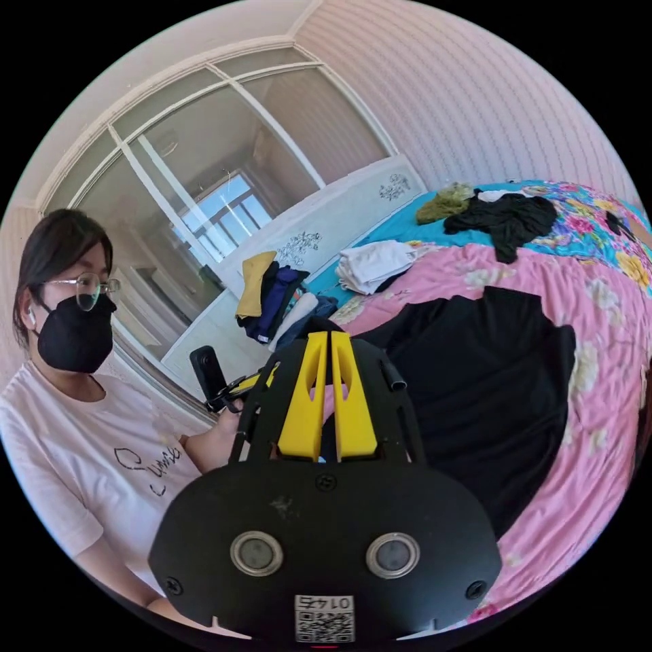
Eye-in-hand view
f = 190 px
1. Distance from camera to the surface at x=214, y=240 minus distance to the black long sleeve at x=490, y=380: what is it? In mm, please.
~862 mm
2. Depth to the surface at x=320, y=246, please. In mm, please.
~1363 mm
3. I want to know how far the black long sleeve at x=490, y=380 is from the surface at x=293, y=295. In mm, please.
~832 mm
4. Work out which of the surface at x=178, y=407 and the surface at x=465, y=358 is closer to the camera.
the surface at x=465, y=358
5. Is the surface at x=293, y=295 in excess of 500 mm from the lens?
yep
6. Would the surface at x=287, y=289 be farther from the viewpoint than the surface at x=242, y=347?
nope
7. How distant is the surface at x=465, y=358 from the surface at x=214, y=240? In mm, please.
~1587 mm
